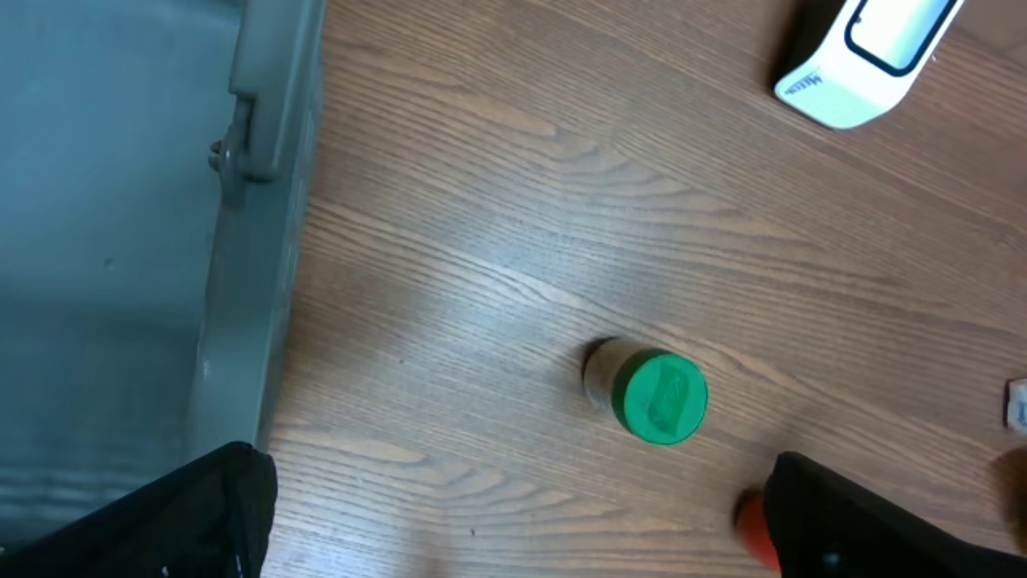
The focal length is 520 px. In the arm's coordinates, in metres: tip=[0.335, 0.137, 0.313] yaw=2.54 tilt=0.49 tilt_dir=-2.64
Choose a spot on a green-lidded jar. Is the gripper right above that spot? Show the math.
Green-lidded jar: at (644, 382)
Where the gripper would land: (420, 322)
Error right in the picture ≈ 0.148 m
Error up in the picture ≈ -0.037 m
Picture right, in the arm's axes = (cos(yaw), sin(yaw)) = (cos(2.54), sin(2.54)) = (-0.824, 0.566)
Picture up, in the arm's axes = (-sin(yaw), cos(yaw)) = (-0.566, -0.824)
Move = error right * picture right + error up * picture up = 0.148 * (-0.824, 0.566) + (-0.037) * (-0.566, -0.824) = (-0.101, 0.114) m
New position = tip + move = (0.335, 0.137) + (-0.101, 0.114) = (0.234, 0.251) m
Length of the move = sqrt((-0.101)^2 + 0.114^2) = 0.152 m
Lined up (within 0.02 m)? 0.152 >= 0.02, so no
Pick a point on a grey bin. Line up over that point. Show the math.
Grey bin: at (151, 241)
Where the gripper would land: (420, 322)
Error right in the picture ≈ -0.185 m
Error up in the picture ≈ 0.060 m
Picture right, in the arm's axes = (cos(yaw), sin(yaw)) = (cos(2.54), sin(2.54)) = (-0.824, 0.566)
Picture up, in the arm's axes = (-sin(yaw), cos(yaw)) = (-0.566, -0.824)
Move = error right * picture right + error up * picture up = -0.185 * (-0.824, 0.566) + 0.060 * (-0.566, -0.824) = (0.118, -0.154) m
New position = tip + move = (0.335, 0.137) + (0.118, -0.154) = (0.453, -0.017) m
Length of the move = sqrt(0.118^2 + (-0.154)^2) = 0.194 m
Lined up before moving (within 0.02 m)? 0.194 >= 0.02, so no
